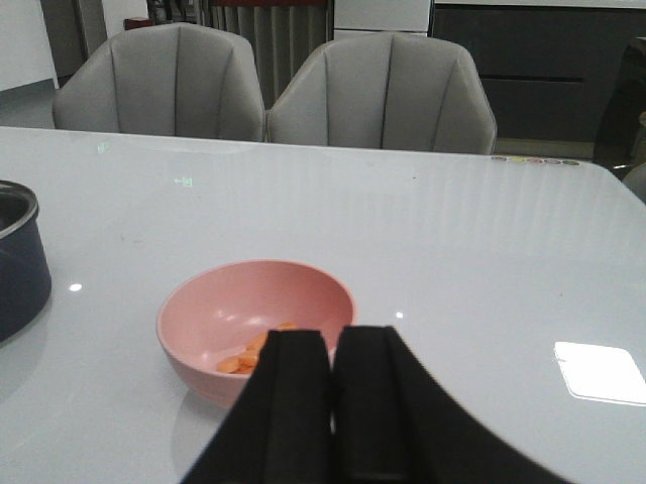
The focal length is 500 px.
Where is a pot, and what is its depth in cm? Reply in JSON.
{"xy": [25, 279], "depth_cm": 39.8}
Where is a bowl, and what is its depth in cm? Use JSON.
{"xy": [236, 301], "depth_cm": 40.3}
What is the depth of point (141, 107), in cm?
118.1
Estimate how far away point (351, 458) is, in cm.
7.8
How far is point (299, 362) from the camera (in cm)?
9.6
